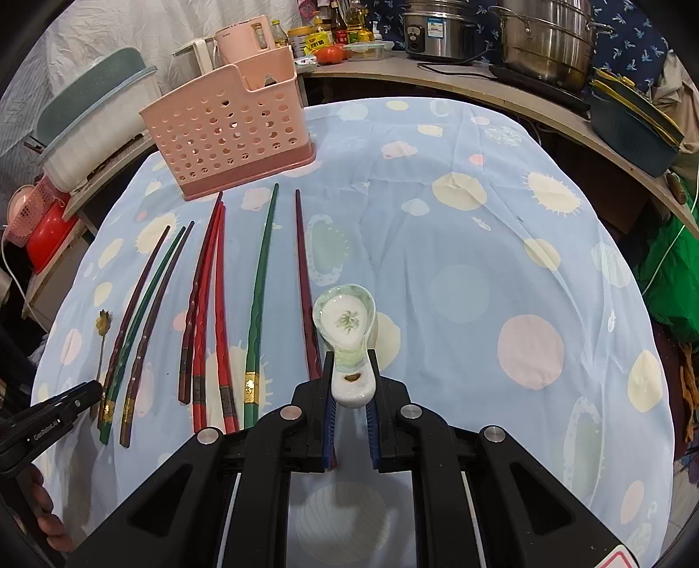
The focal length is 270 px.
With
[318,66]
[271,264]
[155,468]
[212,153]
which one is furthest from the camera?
[318,66]

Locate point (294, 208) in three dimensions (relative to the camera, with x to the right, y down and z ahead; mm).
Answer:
(-53, -79, 241)

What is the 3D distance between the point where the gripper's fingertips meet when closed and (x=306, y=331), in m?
0.050

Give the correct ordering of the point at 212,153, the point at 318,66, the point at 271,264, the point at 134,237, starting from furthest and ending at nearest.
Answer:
1. the point at 318,66
2. the point at 134,237
3. the point at 212,153
4. the point at 271,264

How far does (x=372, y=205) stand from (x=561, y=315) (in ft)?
0.566

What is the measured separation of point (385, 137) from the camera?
29.4cm

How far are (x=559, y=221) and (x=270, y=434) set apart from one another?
0.262 meters

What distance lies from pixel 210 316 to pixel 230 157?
195 millimetres

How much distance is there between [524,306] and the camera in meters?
0.152

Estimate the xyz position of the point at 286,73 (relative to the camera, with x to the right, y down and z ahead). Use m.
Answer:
(-0.075, -0.256, 0.231)

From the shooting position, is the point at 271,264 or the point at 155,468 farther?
the point at 271,264

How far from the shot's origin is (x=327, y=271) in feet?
0.634

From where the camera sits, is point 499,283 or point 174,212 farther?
point 174,212

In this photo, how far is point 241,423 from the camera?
13.9cm

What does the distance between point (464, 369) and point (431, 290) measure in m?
0.056

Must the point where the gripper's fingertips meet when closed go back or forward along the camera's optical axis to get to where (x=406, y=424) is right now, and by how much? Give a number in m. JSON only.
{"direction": "back", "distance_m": 0.058}

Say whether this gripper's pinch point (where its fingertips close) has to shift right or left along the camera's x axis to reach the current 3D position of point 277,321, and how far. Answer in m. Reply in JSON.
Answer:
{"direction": "left", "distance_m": 0.051}

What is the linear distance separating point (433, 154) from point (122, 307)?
37.1 cm

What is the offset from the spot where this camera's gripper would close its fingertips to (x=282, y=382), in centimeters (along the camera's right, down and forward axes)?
(-4.2, 1.6, 2.3)

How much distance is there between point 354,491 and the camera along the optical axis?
0.111 meters

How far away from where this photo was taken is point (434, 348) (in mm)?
150

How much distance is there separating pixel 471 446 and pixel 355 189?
0.747ft

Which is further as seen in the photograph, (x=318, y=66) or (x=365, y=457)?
(x=318, y=66)

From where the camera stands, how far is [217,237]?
23.4 centimetres

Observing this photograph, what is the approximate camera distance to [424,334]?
156mm

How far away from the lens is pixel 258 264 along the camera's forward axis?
20.7cm

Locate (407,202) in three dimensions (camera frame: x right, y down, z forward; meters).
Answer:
(0.047, -0.077, 0.219)
